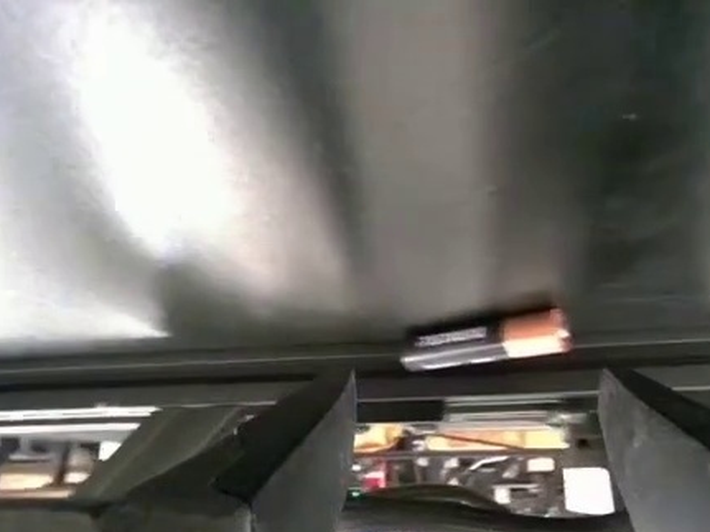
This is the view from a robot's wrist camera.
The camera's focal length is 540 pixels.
Does the small battery lie on the left-hand or right-hand side of the gripper?
A) left
B) right
=> B)
From the tips of the fingers, how far forward along the approach axis is the small battery?
A) 3.8 centimetres
B) 2.1 centimetres
C) 6.8 centimetres
D) 12.3 centimetres
=> B)
